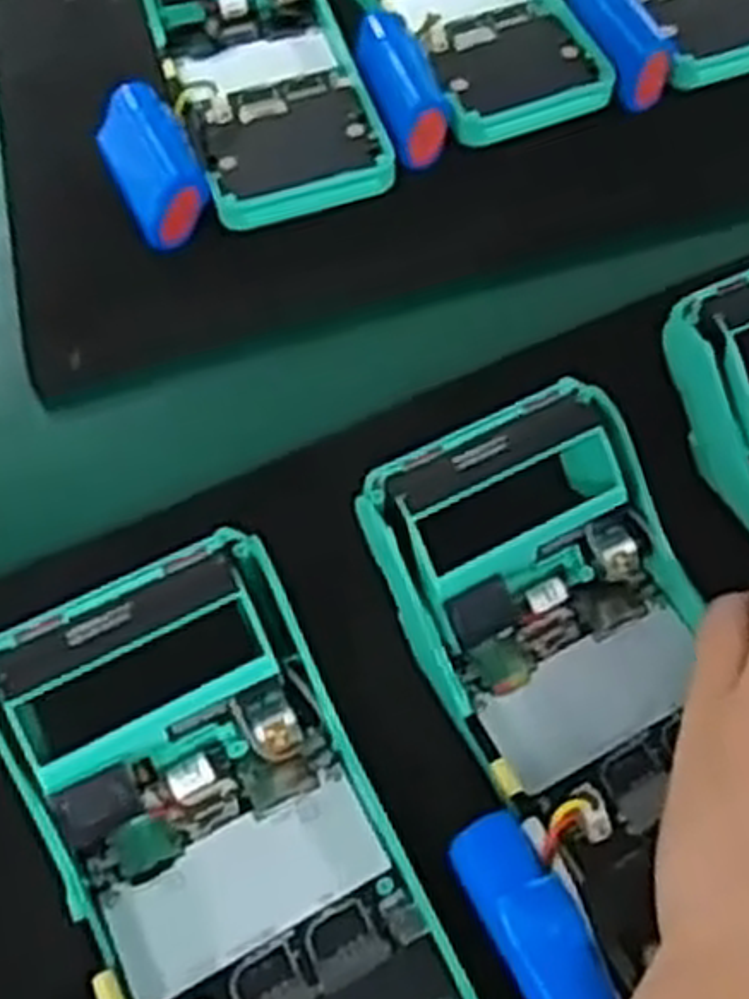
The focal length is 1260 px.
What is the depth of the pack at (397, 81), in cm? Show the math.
Edges: (369, 11), (436, 162)
Real size ≈ 6.9 cm
Apparent size = √((436 − 369)² + (162 − 11)²) = 165 px
Distance = focal length × real size ÷ apparent size = 1260 × 6.9 ÷ 165 = 52.7 cm
